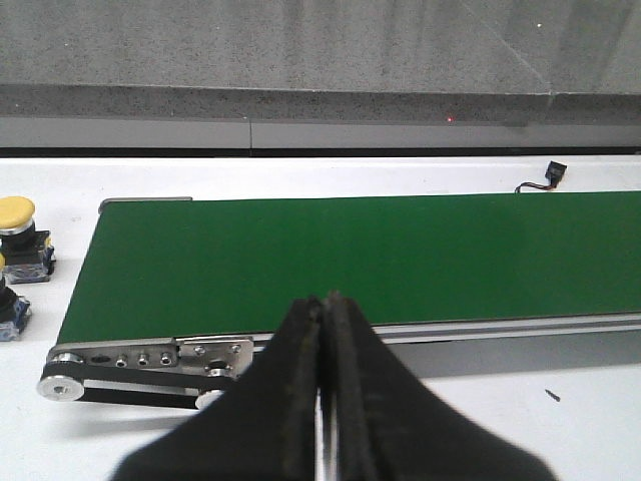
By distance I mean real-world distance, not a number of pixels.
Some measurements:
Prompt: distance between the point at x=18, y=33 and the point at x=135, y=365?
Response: 21 inches

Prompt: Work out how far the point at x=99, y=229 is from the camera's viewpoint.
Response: 16 inches

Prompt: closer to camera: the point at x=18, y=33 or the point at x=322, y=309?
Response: the point at x=322, y=309

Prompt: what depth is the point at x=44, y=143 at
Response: 23 inches

